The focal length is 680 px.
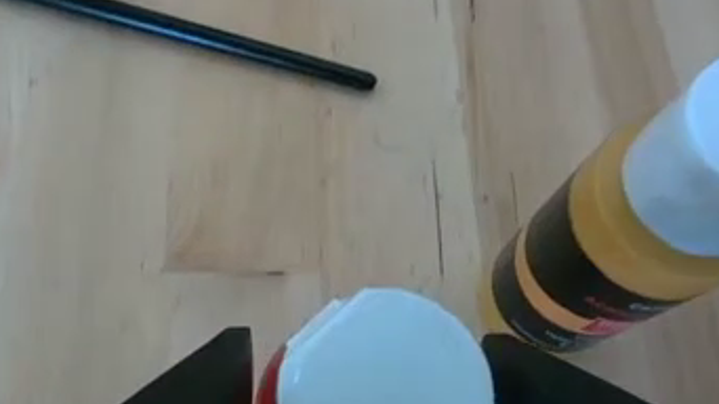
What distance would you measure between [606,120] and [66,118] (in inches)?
6.58

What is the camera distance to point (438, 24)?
0.230 metres

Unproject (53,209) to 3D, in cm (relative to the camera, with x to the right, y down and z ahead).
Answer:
(-8.8, 0.2, 19.0)

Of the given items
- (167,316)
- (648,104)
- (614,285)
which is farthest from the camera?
(648,104)

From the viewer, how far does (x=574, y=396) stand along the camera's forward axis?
81mm

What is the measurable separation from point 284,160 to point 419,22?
67mm

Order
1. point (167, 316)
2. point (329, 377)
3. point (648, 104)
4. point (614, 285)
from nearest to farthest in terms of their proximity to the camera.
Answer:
point (329, 377) → point (614, 285) → point (167, 316) → point (648, 104)

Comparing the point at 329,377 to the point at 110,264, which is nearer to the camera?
the point at 329,377

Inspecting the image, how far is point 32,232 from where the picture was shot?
187mm

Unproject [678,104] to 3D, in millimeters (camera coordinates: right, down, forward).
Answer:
(49, -15, 111)

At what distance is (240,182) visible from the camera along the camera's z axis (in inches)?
7.90

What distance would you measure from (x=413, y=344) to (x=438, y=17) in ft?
0.537

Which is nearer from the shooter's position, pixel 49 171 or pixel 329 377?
pixel 329 377

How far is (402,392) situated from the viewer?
3.42 inches

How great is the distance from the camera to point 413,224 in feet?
0.664

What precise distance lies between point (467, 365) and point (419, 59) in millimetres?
151

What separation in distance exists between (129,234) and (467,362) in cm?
13.0

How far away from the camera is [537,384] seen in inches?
3.38

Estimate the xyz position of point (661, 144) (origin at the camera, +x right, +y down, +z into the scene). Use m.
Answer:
(0.048, -0.009, 0.113)

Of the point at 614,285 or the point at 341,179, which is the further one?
the point at 341,179

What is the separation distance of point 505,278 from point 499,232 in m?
0.035

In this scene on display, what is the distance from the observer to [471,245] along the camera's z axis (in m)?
0.202

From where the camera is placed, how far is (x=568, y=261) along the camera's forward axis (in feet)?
0.451
